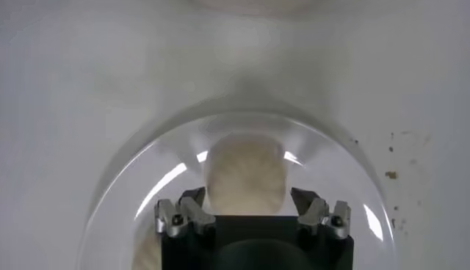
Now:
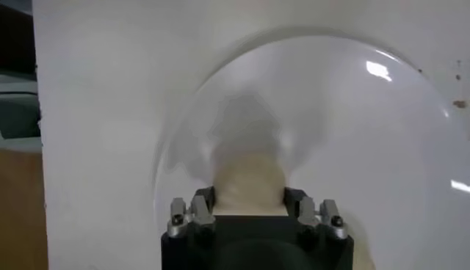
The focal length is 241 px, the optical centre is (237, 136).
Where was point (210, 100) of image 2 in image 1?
[144, 167]
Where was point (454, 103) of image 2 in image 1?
[386, 174]
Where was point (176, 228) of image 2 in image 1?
on the gripper
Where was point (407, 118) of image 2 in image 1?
[340, 188]
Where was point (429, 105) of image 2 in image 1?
[361, 176]
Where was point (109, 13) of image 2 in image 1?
[47, 71]
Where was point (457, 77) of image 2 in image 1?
[390, 149]
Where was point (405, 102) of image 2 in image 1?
[338, 173]
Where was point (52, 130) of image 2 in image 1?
out of view
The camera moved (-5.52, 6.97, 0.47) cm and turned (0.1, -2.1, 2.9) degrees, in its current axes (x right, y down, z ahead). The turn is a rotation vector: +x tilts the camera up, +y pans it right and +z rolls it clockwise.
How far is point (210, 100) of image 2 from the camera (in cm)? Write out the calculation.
Match in image 1: (144, 167)
Lens distortion: small
Without the rotation = (144, 167) rotated by (-0.1, 2.1, -2.9) degrees = (156, 171)
Parallax in y = 171 − 100 = 71 px
Pixels from centre = 171 − 136 = 35 px
Depth = (focal length × move down − pixels from centre × move ahead) / parallax = (241 × 6.97 − 35 × 0.47) / 71 = (1679.77 − 16.45) / 71 = 1663.32 / 71 = 23.4 cm
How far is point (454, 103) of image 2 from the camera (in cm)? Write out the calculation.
Match in image 1: (386, 174)
Lens distortion: small
Without the rotation = (386, 174) rotated by (-0.1, 2.1, -2.9) degrees = (400, 167)
Parallax in y = 167 − 103 = 64 px
Pixels from centre = 167 − 136 = 31 px
Depth = (focal length × move down − pixels from centre × move ahead) / parallax = (241 × 6.97 − 31 × 0.47) / 64 = (1679.77 − 14.57) / 64 = 1665.2 / 64 = 26.0 cm
